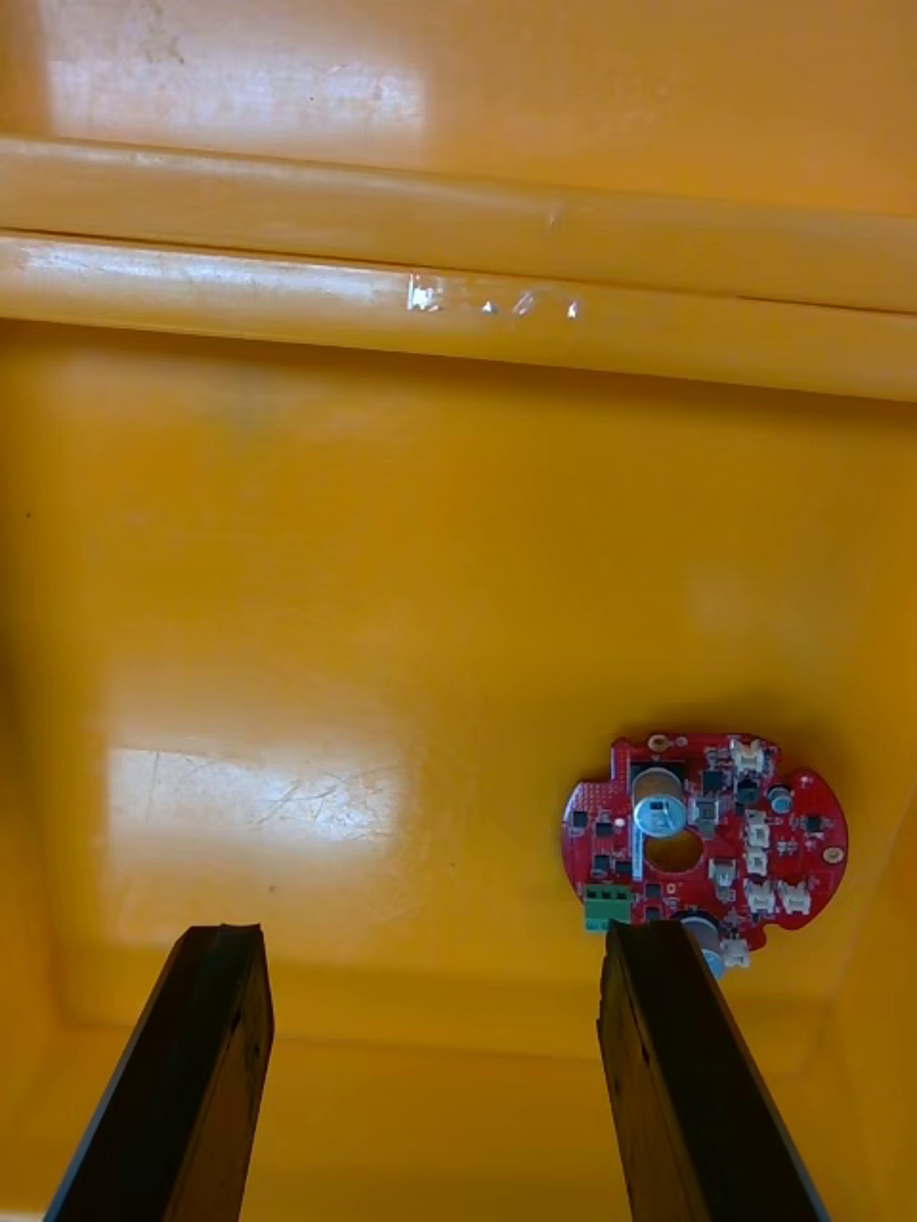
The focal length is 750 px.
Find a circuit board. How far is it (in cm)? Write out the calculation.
Position in the image: (705, 854)
Edge pixels: (570, 797), (835, 891)
Size in the image = sqrt((835 - 570)^2 + (891 - 797)^2) = 281 px
True size ≈ 9.2 cm
Distance = focal length * true size / size in the image = 750 * 9.2 / 281 = 24.6 cm
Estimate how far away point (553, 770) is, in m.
0.249
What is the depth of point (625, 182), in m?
0.187
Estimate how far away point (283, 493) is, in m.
0.217
